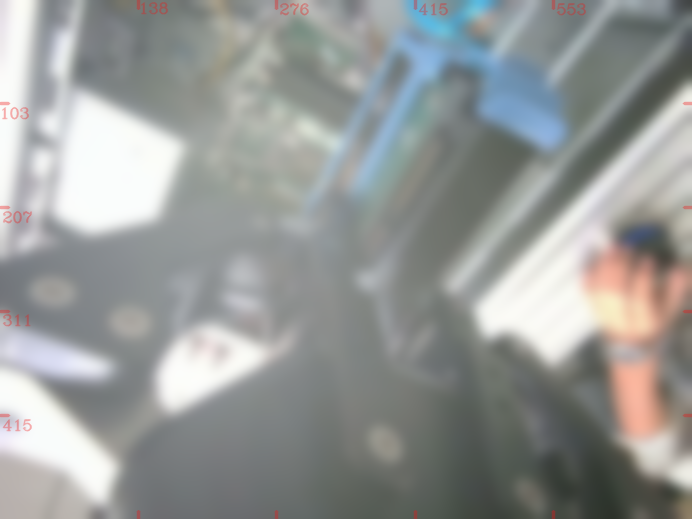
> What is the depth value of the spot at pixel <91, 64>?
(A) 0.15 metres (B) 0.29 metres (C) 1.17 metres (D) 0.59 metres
(B)
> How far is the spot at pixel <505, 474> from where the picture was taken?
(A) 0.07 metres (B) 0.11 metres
(A)
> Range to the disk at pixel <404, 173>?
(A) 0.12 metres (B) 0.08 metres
(A)
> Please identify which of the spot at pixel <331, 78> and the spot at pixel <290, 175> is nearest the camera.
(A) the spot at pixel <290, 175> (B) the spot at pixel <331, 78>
(B)
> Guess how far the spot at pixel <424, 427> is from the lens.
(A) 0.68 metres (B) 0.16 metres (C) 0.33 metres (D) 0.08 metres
(D)
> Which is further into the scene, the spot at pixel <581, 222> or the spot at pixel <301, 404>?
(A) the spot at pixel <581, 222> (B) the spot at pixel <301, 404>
(A)
